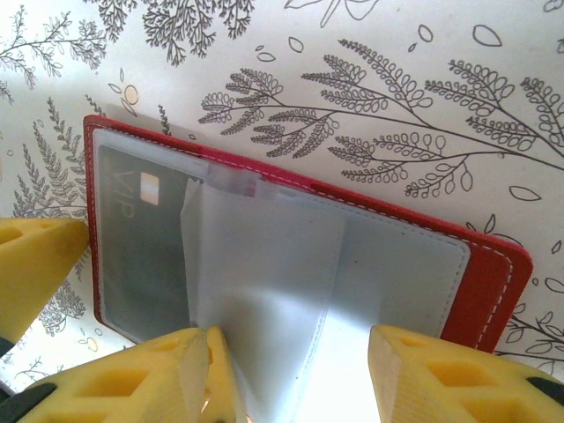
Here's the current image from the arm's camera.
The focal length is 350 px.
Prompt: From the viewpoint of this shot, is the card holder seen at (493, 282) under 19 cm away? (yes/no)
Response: Yes.

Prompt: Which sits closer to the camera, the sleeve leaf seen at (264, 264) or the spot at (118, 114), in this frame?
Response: The sleeve leaf seen at (264, 264).

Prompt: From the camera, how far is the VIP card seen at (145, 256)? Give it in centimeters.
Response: 14.1 cm.

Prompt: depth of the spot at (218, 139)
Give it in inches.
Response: 4.6 in.

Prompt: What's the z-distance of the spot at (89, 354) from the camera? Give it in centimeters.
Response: 19.9 cm.

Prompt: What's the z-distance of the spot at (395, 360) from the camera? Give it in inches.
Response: 2.9 in.

